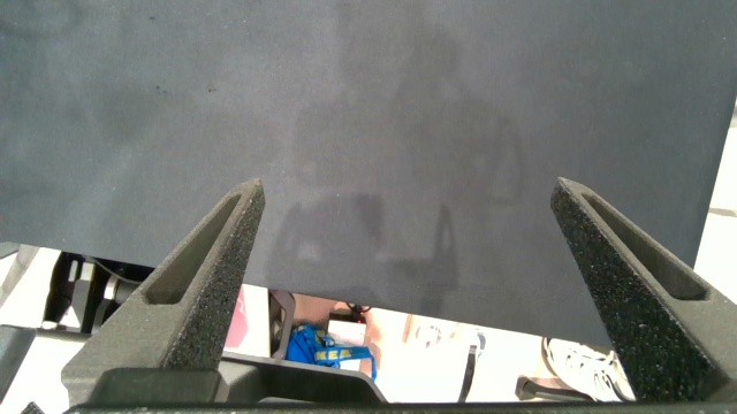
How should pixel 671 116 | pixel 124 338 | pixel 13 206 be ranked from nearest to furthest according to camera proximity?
pixel 124 338
pixel 13 206
pixel 671 116

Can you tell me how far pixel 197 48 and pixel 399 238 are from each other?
0.604ft

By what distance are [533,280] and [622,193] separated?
0.094m

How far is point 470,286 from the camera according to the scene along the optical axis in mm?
272

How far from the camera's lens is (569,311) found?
0.281 metres

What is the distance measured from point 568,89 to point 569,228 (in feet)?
0.659

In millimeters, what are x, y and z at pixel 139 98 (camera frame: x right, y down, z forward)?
(-151, -71, 240)

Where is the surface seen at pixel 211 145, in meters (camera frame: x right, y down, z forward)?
(-0.108, -0.041, 0.247)

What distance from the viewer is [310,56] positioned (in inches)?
9.85

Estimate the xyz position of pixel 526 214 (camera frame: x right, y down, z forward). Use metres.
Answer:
(0.112, 0.005, 0.273)

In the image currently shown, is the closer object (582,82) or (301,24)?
(301,24)

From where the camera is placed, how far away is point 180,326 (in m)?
0.070

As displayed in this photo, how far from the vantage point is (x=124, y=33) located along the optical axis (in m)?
0.237

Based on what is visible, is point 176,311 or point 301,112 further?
point 301,112

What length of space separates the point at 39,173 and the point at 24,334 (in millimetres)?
139

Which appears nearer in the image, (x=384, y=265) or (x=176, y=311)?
(x=176, y=311)

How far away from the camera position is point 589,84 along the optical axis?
273mm

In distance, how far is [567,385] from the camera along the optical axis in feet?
3.461

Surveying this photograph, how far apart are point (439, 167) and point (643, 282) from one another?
0.190m

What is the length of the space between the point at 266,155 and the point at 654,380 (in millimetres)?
229

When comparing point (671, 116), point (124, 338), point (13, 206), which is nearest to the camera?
point (124, 338)

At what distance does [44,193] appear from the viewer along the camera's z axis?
23.8cm

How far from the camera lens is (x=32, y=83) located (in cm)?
23.4
